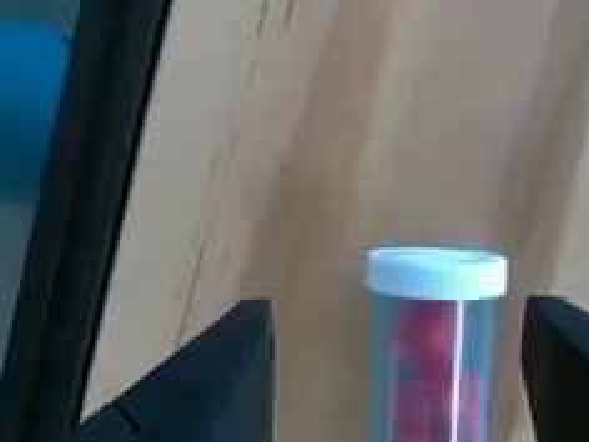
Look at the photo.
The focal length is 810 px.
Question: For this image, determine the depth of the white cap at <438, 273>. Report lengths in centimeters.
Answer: 13.8

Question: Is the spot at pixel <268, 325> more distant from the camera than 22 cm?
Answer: no

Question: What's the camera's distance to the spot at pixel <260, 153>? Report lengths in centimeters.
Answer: 17.8

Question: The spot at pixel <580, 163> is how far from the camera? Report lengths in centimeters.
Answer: 16.2

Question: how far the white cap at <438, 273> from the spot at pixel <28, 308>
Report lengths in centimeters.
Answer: 9.9

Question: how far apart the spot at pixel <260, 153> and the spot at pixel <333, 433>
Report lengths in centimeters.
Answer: 6.2

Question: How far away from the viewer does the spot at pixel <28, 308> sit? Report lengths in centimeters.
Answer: 18.7

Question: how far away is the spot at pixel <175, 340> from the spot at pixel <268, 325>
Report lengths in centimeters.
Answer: 9.0

